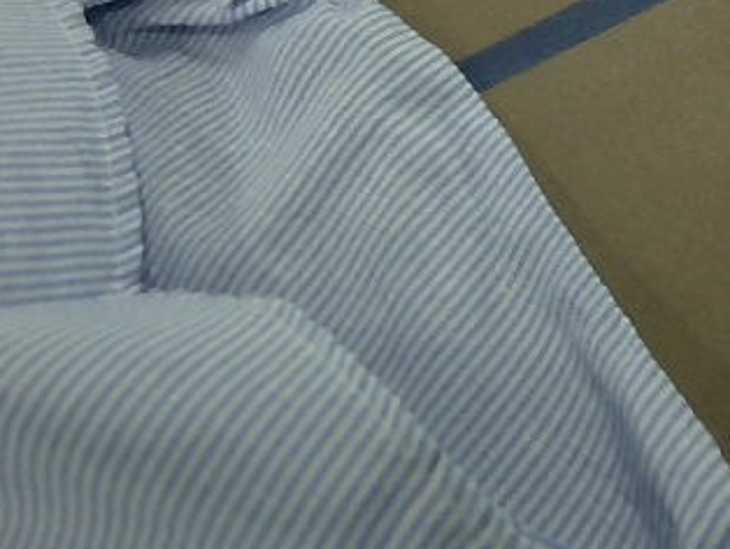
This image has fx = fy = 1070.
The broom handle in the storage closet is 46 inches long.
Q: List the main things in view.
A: Striped cloth, brown surface, dark blue strip
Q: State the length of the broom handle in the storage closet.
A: The broom handle is 46 inches long.
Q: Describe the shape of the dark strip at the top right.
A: Long, straight and narrow
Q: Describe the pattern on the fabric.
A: The fabric has narrow, alternating blue and white stripes.
Q: how far is it the spot at column 177, row 524 to the cloth at pixel column 115, row 384
A: My estimate is 0.9 inches.
